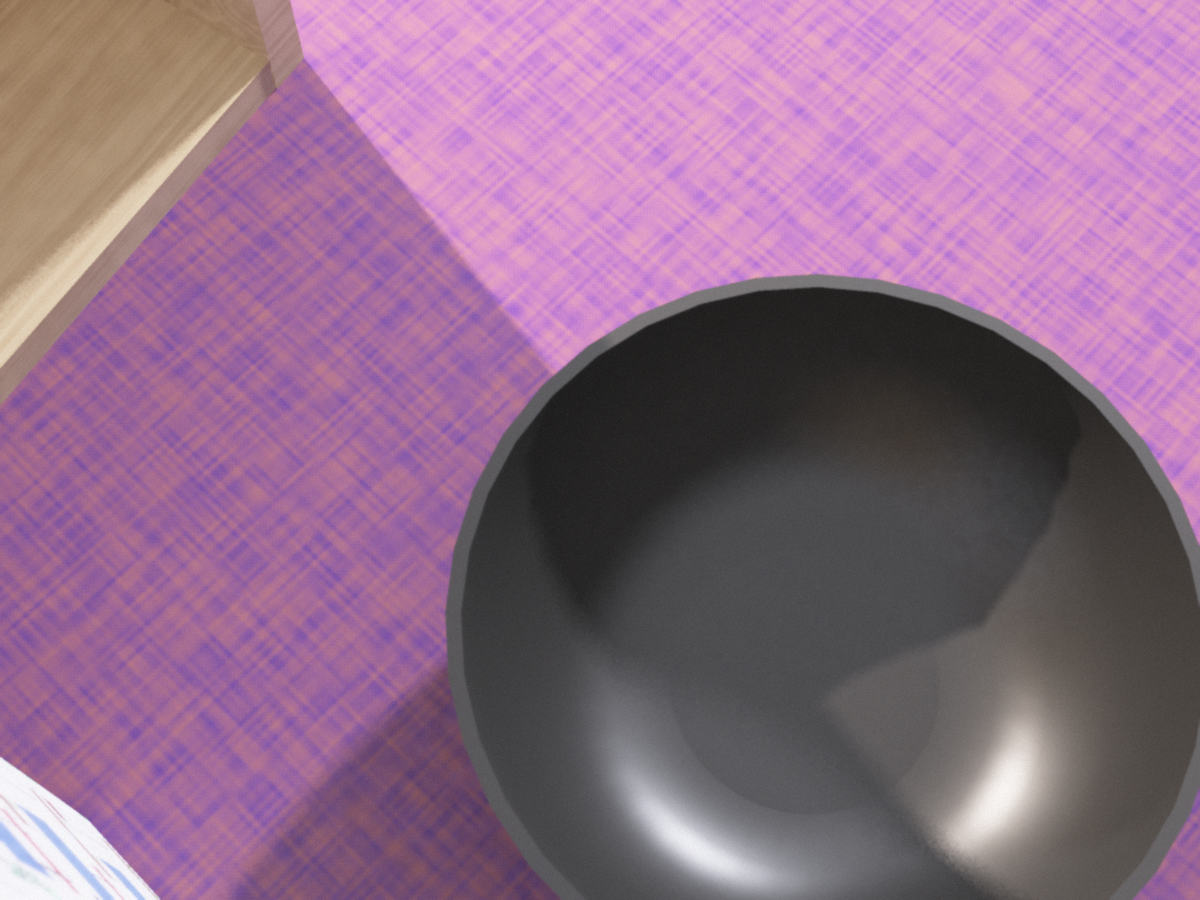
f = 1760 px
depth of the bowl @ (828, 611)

Roughly 0.379 metres

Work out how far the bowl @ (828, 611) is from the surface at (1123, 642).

Roughly 0.062 metres

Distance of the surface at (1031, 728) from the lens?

Roughly 0.363 metres

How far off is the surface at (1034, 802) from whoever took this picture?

Roughly 0.354 metres

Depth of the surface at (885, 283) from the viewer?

Roughly 0.359 metres

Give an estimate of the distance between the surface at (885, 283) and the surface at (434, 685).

Roughly 0.127 metres

